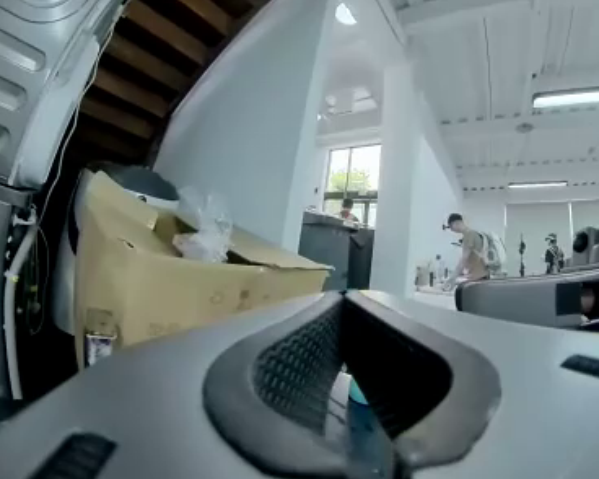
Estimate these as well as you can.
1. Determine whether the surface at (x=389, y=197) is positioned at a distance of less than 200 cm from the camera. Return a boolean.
true
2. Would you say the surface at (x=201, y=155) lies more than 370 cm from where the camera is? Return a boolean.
false
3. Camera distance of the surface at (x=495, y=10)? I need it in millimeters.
approx. 824 mm
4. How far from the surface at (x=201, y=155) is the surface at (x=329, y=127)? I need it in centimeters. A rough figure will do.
approx. 220 cm
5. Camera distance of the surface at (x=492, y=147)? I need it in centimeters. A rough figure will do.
approx. 305 cm
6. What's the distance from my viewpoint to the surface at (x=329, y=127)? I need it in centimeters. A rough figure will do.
approx. 314 cm
